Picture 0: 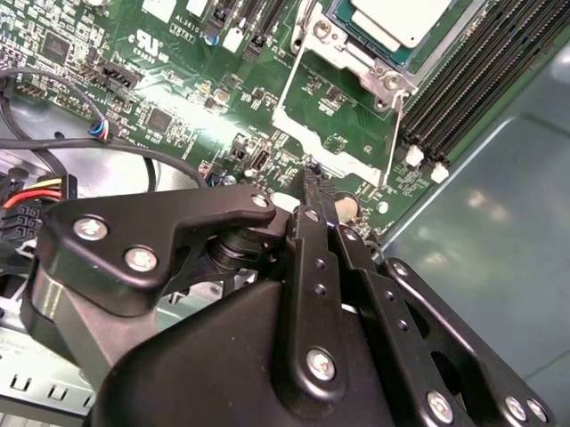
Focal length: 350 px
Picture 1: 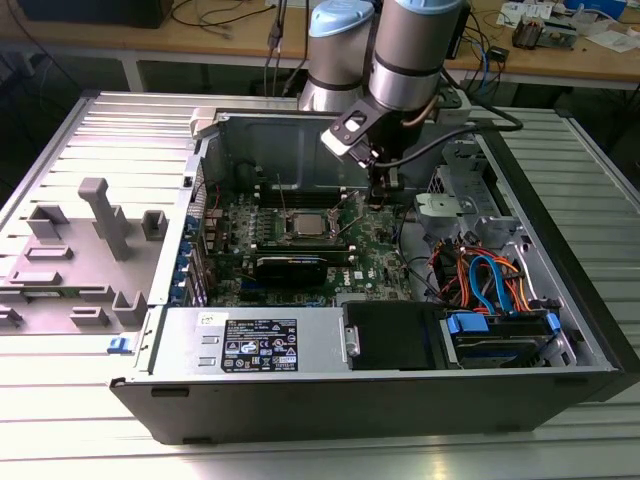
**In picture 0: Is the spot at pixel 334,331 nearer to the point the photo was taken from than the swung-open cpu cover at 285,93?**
Yes.

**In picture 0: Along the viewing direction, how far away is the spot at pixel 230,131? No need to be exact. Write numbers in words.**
Twenty centimetres.

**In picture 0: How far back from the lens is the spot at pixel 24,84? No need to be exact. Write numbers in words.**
Eighteen centimetres.

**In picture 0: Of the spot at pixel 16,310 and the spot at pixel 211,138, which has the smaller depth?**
The spot at pixel 16,310.

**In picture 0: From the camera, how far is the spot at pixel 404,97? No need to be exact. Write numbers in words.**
Nineteen centimetres.

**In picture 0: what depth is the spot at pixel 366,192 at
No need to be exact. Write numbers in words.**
Twenty-three centimetres.

